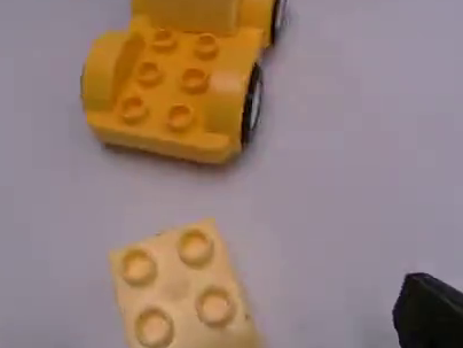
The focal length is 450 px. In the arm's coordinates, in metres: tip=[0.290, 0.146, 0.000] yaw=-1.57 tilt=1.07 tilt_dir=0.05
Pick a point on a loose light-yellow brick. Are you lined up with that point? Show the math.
Loose light-yellow brick: at (185, 304)
Spot straight below the gripper: (191, 323)
Error right in the picture ≈ -0.002 m
Error up in the picture ≈ 0.004 m
Picture right, in the arm's axes = (cos(yaw), sin(yaw)) = (cos(-1.57), sin(-1.57)) = (0.001, -1.000)
Picture up, in the arm's axes = (-sin(yaw), cos(yaw)) = (1.000, 0.001)
Move = error right · picture right + error up · picture up = -0.002 · (0.001, -1.000) + 0.004 · (1.000, 0.001) = (0.004, 0.002) m
New position = tip + move = (0.290, 0.146) + (0.004, 0.002) = (0.294, 0.148) m
Length of the move = √(0.004² + 0.002²) = 0.004 m
Lined up (within 0.02 m)? 0.004 < 0.02, so yes
